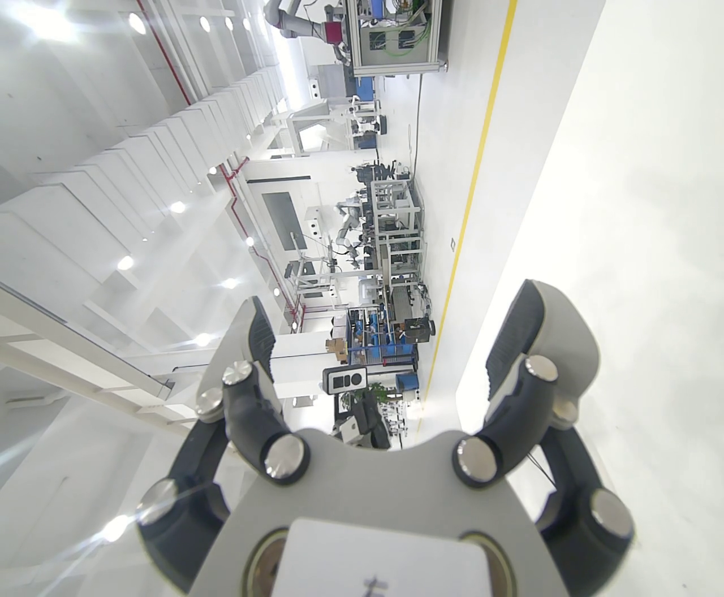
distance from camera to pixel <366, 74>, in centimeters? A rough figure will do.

247 cm

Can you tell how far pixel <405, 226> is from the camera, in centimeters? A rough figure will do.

437 cm

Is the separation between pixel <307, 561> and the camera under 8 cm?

yes

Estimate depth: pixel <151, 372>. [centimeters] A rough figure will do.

482 cm

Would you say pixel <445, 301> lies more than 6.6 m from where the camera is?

no

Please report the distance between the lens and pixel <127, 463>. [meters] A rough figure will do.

4.42 m

